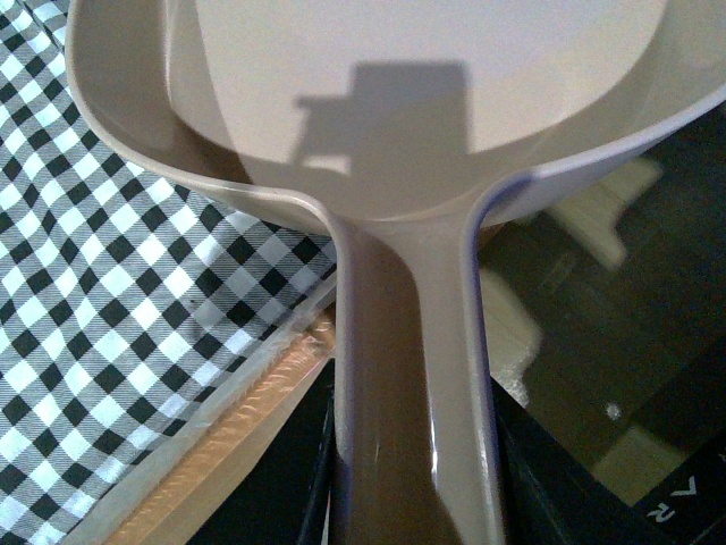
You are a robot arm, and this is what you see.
Checking the point at (259, 194) against the point at (589, 265), the farther from the camera turns out to be the point at (589, 265).
The point at (227, 193) lies at roughly 4 inches from the camera.
Of the point at (133, 514) and the point at (132, 399), the lower depth value goes to the point at (132, 399).
